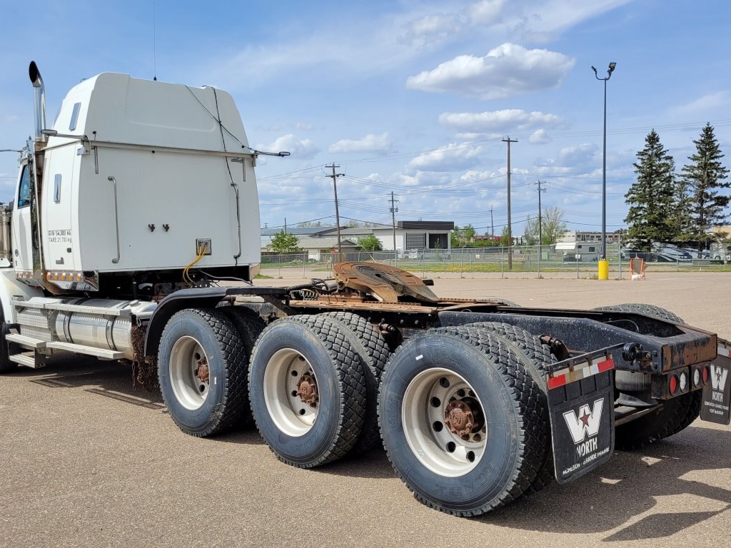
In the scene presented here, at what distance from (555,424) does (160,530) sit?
7.44ft

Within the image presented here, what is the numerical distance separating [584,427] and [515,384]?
463 millimetres

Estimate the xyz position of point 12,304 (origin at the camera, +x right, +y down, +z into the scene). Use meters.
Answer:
(-4.54, 0.39, 9.10)

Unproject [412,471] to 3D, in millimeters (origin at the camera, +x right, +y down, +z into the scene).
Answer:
(291, 1217, 4470)

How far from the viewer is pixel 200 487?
479cm

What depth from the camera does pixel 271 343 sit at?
5.39 metres

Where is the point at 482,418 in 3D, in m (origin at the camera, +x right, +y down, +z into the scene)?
(0.71, 0.88, 4.42)

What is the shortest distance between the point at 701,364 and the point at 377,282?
248 cm

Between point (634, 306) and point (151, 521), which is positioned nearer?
point (151, 521)

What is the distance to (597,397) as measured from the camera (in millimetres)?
4130

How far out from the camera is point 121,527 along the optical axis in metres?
4.08

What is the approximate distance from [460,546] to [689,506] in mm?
1565

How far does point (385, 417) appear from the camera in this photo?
4.65 metres

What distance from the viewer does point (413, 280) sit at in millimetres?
6356

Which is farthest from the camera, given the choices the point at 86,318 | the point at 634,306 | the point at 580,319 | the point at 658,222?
the point at 658,222

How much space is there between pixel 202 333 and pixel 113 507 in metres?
1.87

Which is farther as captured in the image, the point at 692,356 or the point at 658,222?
the point at 658,222

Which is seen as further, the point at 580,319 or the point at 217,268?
the point at 217,268

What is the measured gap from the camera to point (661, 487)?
4.79 metres

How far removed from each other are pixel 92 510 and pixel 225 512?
0.83 metres

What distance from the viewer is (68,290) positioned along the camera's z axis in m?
8.57

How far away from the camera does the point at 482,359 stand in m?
4.09

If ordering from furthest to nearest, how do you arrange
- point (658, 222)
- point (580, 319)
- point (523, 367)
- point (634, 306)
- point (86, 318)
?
point (658, 222)
point (86, 318)
point (634, 306)
point (580, 319)
point (523, 367)
